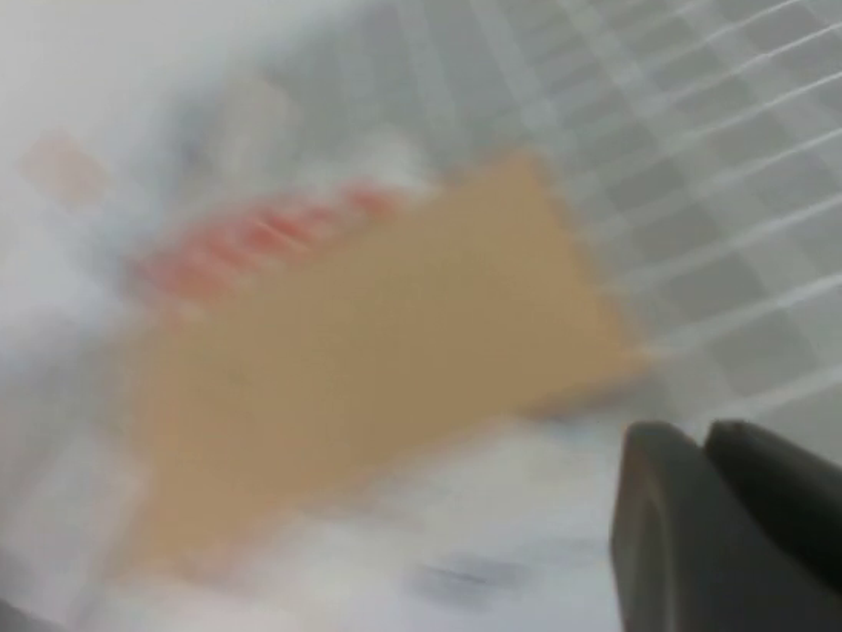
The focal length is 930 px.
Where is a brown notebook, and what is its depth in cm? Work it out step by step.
Location: (381, 331)
Opposite edges: (142, 457), (587, 260)
Size in the image = sqrt((587 - 142)**2 + (457 - 260)**2) = 487 px
Actual size ~ 19.1 cm
Depth = focal length * actual size / size in the image = 930 * 19.1 / 487 = 36.5 cm
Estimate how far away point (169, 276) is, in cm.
49.2
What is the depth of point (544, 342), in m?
0.30
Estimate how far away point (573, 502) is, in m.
0.28
